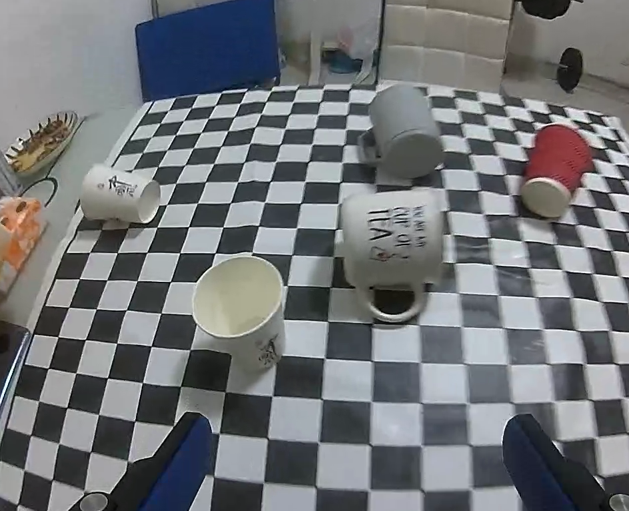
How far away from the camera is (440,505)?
28.7cm

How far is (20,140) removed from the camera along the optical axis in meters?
0.678

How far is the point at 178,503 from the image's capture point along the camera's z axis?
0.092m

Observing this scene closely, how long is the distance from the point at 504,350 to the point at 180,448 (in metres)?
0.356

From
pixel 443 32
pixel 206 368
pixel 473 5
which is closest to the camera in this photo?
pixel 206 368

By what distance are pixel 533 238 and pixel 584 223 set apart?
0.097 meters

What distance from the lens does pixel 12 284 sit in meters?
0.474

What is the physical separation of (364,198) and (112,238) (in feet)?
1.097

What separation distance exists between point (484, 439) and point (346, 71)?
2.233m

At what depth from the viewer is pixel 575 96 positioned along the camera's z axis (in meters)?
2.101

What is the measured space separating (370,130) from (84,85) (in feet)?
2.730

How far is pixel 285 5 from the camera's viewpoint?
2114 millimetres

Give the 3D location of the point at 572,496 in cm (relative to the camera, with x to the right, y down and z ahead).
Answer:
(5.8, 5.4, 6.8)

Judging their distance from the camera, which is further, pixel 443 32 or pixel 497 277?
pixel 443 32

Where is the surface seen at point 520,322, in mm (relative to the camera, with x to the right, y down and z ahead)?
(214, 67, 387)

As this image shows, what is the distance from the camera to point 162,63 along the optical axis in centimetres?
119.1

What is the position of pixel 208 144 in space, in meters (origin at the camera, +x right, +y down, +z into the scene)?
(-0.162, -0.171, 0.600)

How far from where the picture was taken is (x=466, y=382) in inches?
13.95

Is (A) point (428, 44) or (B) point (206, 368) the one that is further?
(A) point (428, 44)

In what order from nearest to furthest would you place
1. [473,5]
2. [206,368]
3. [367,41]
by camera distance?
[206,368], [473,5], [367,41]

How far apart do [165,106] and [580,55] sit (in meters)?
2.469

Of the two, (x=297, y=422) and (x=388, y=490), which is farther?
(x=297, y=422)

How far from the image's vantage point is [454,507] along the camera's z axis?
284mm
